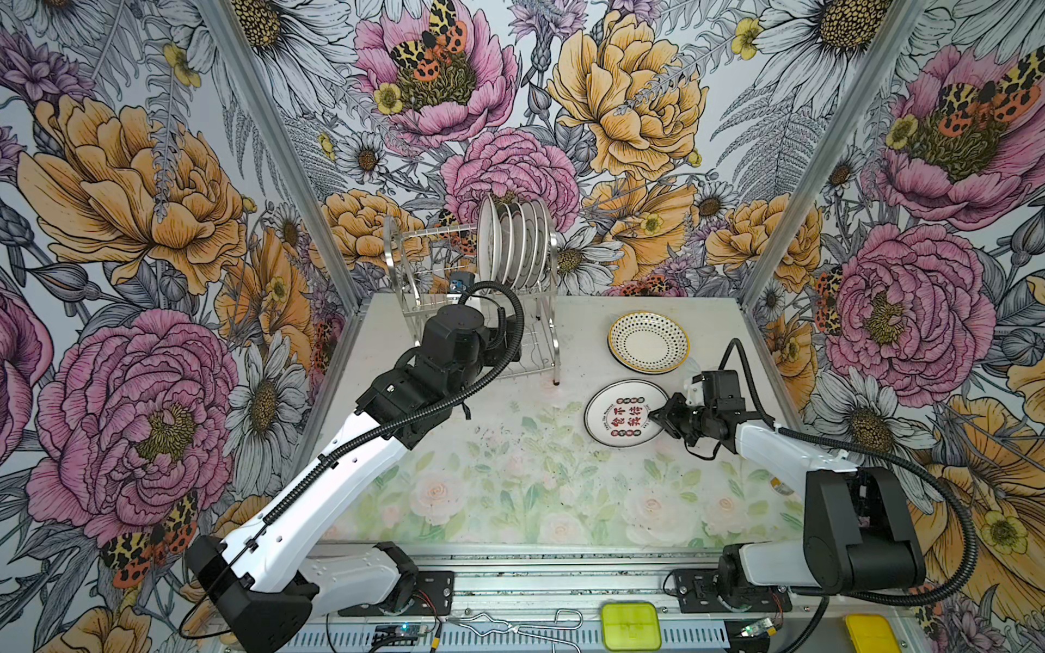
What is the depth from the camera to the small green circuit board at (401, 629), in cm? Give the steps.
Real size ≈ 10.3 cm
Edges: (373, 629), (429, 629)
Size in pixels = 429 - 373 = 56 px
Focal length ≈ 410 px
Depth = focal length · real size / size in pixels = 410 · 10.3 / 56 = 75.4 cm
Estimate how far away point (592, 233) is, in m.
1.11
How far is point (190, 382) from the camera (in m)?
0.68
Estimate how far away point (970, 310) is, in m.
0.64
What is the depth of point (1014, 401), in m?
0.58
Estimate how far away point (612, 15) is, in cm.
75.2
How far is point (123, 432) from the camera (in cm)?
57.1
